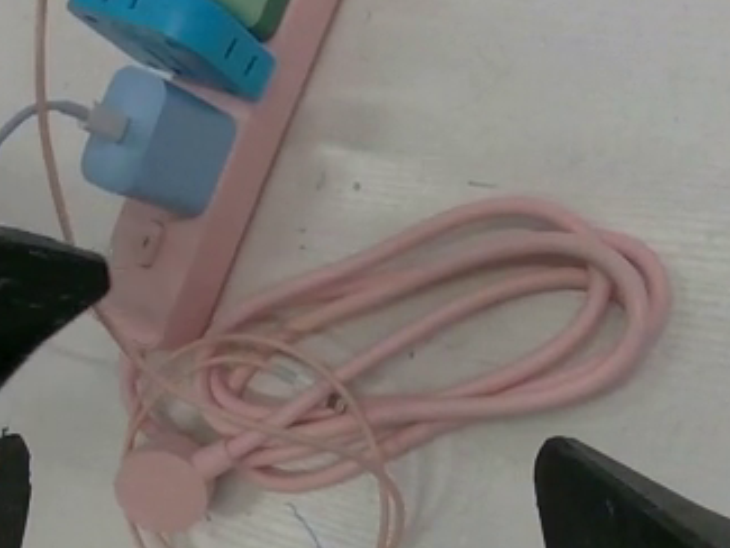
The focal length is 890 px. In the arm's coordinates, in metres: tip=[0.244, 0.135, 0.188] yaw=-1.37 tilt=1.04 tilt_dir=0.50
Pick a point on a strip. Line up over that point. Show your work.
Strip: at (284, 70)
Spot straight below the gripper: (517, 447)
Gap right in the image ~ -0.075 m
Gap up in the image ~ 0.139 m
Image right, in the arm's axes = (cos(yaw), sin(yaw)) = (cos(-1.37), sin(-1.37)) = (0.199, -0.980)
Image up, in the arm's axes = (-sin(yaw), cos(yaw)) = (0.980, 0.199)
Move = gap right * image right + gap up * image up = -0.075 * (0.199, -0.980) + 0.139 * (0.980, 0.199) = (0.121, 0.101) m
New position = tip + move = (0.244, 0.135) + (0.121, 0.101) = (0.365, 0.236) m
Length of the move = sqrt(0.121**2 + 0.101**2) = 0.158 m
Lined up before moving (within 0.02 m)? 0.158 >= 0.02, so no
